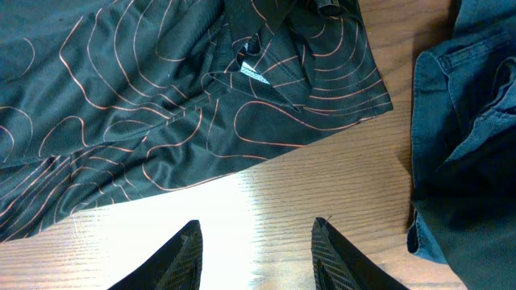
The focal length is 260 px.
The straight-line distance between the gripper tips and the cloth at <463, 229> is 0.190 m.
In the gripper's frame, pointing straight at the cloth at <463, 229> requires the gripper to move down.
